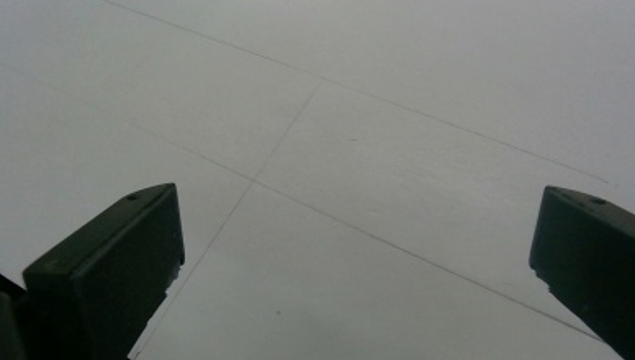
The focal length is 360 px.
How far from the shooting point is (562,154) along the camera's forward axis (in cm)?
21.9

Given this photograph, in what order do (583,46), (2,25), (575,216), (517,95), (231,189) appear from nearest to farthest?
(575,216), (231,189), (517,95), (583,46), (2,25)

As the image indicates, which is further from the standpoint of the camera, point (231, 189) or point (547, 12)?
point (547, 12)

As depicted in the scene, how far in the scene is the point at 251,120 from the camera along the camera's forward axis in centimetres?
23.8

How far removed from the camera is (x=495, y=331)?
0.173 meters

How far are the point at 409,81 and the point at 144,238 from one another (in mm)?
219

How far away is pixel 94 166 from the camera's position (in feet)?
0.736

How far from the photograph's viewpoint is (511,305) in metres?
0.179

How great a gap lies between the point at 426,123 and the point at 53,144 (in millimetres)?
245

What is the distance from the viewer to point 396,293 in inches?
7.20

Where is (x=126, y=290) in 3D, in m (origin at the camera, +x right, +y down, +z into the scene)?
(-0.037, 0.021, 0.069)

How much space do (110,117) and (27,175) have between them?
60 millimetres

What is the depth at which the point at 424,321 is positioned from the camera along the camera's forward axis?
0.579 ft

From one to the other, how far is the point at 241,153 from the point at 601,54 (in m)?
0.271

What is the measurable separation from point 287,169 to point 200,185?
5.3 centimetres

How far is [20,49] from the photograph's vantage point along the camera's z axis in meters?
0.276

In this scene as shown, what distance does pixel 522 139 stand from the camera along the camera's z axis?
22.5cm

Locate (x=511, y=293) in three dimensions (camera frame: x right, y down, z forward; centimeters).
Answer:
(10.0, 5.9, 18.1)

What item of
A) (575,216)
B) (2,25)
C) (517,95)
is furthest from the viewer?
(2,25)

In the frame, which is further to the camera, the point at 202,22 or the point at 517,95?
the point at 202,22

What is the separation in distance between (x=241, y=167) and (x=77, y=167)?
10.4 cm

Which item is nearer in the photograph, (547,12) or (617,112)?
(617,112)

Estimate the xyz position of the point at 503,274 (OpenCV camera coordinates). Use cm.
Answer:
(9.8, 5.0, 18.6)
